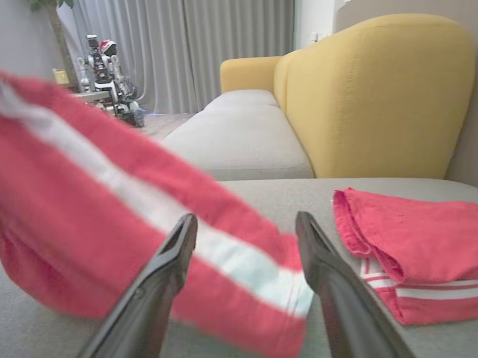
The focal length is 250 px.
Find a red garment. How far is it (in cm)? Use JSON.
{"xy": [87, 199], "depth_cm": 17.7}
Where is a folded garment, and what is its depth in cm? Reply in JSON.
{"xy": [440, 248], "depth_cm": 23.8}
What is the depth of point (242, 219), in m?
0.23
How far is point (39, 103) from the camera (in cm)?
18.9
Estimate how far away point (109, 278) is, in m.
0.17
